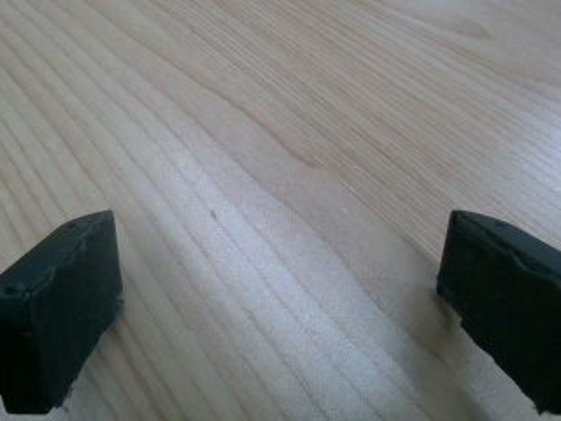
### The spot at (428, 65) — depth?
14.2 centimetres.

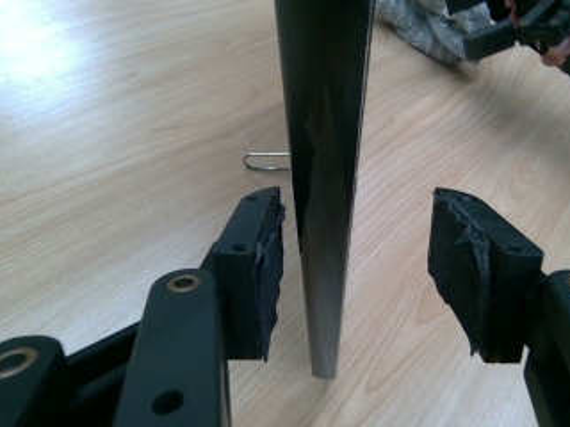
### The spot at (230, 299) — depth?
7.8 centimetres.

